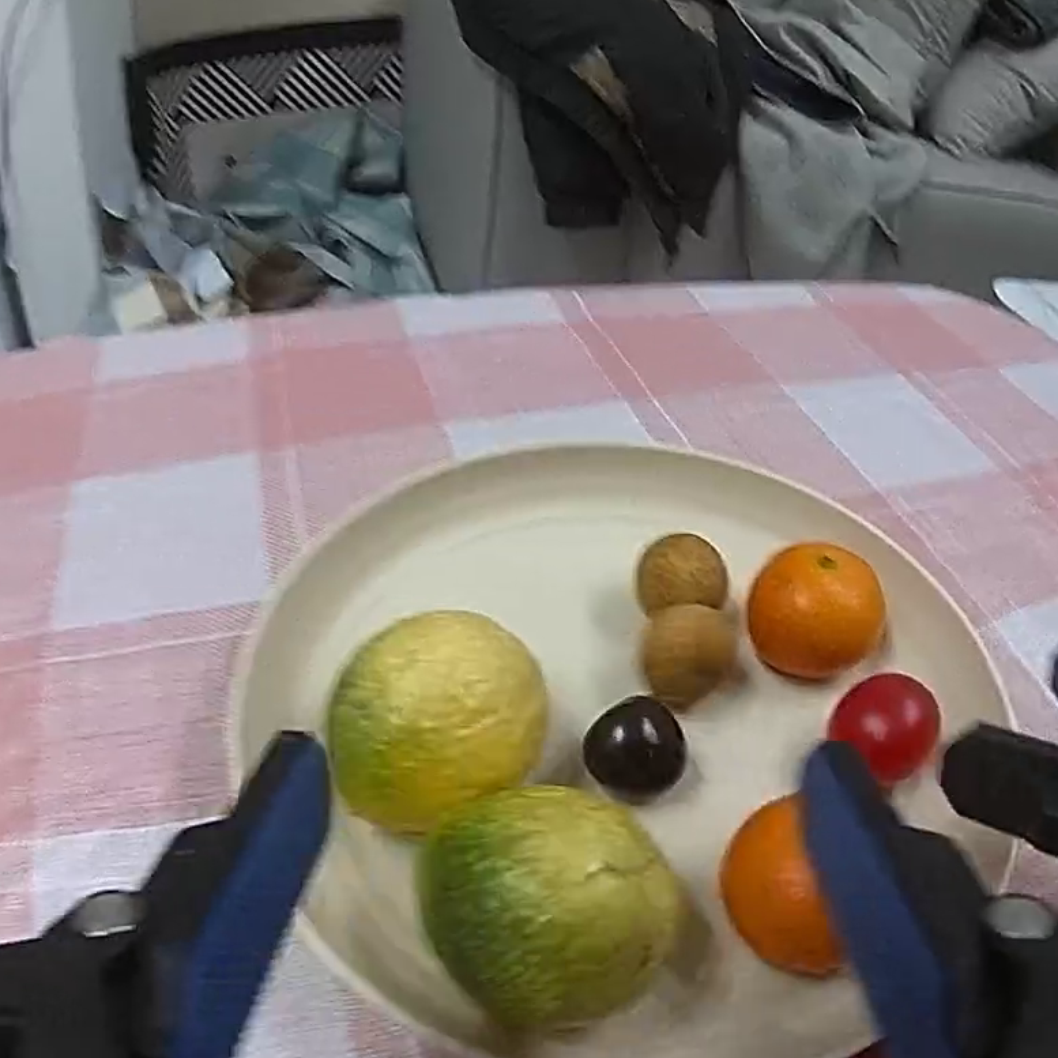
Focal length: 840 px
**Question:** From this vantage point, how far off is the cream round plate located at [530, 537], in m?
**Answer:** roughly 0.257 m

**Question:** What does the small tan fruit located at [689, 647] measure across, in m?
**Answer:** roughly 0.024 m

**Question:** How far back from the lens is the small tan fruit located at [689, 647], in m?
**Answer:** roughly 0.208 m

